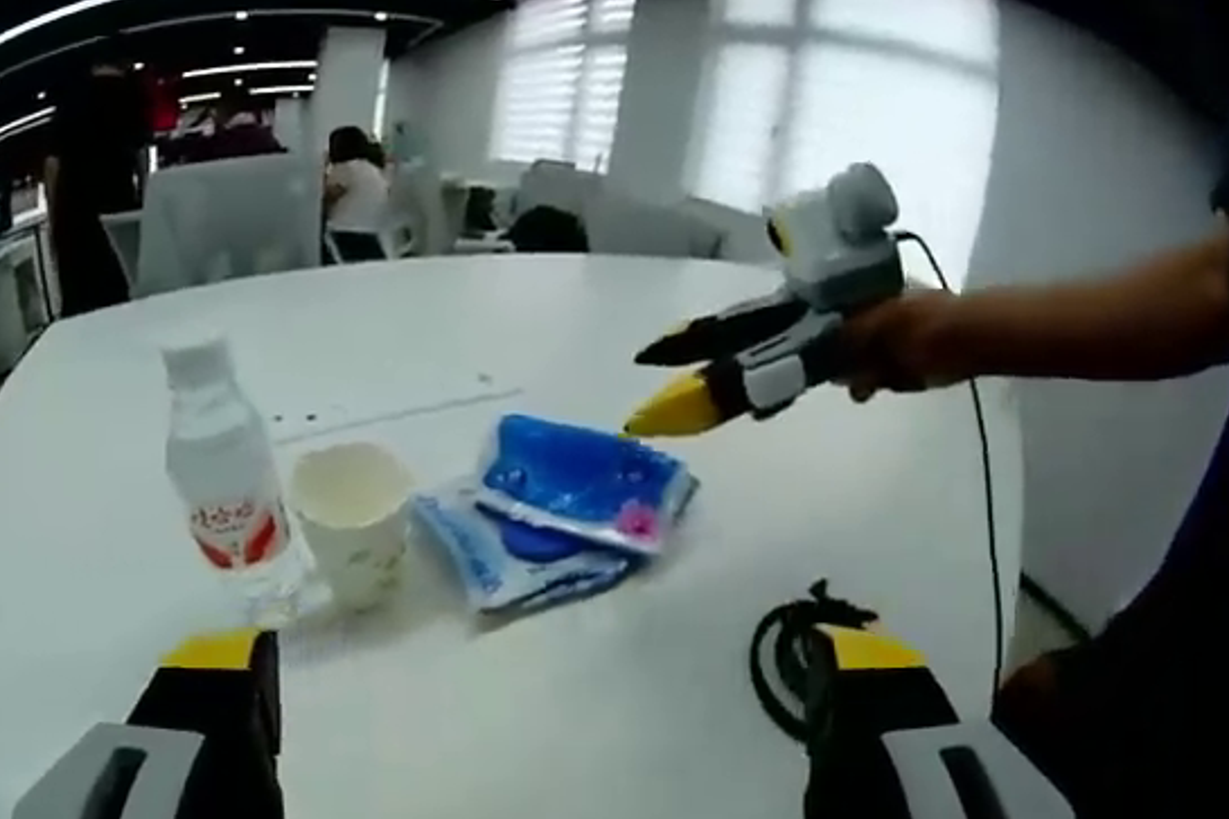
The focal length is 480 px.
In the real world, the longest dimension of the blue pouch at pixel (605,490) is about 0.152 meters.
Measured from the camera, the paper cup is 0.236 meters away.
The camera is separated from the blue pouch at pixel (605,490) by 0.343 meters.
